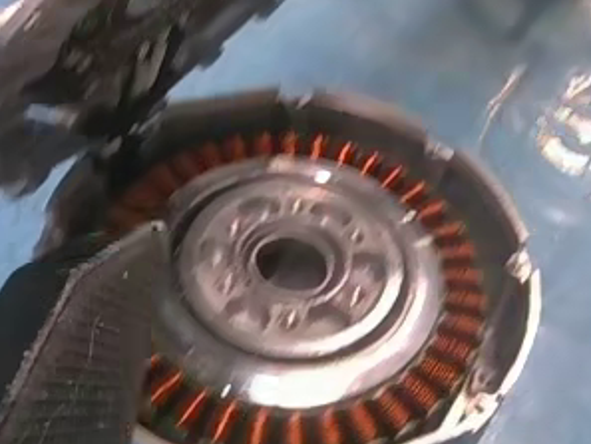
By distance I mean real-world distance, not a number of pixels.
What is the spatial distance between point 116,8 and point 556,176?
0.146 meters

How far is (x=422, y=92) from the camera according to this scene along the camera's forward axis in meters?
0.238

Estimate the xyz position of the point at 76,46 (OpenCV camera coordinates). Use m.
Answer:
(-0.032, -0.026, 0.116)

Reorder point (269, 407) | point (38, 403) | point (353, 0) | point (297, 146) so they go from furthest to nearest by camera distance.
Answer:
1. point (353, 0)
2. point (297, 146)
3. point (269, 407)
4. point (38, 403)

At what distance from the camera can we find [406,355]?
5.39 inches

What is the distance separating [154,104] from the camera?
15.5 centimetres

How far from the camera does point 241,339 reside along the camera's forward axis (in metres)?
0.136

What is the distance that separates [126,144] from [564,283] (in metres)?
0.111

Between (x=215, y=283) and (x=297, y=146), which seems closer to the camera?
(x=215, y=283)

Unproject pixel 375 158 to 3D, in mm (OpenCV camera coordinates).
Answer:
(17, -14, 165)

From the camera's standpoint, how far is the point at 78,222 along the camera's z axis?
0.150 m

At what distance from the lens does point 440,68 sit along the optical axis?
247 millimetres

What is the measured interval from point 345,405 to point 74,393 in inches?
2.47

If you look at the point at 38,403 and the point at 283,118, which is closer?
the point at 38,403

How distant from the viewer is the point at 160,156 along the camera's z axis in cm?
16.3

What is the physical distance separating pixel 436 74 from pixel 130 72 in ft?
0.430

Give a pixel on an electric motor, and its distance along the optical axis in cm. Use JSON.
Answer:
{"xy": [301, 307], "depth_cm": 14.1}

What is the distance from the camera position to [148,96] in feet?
0.497
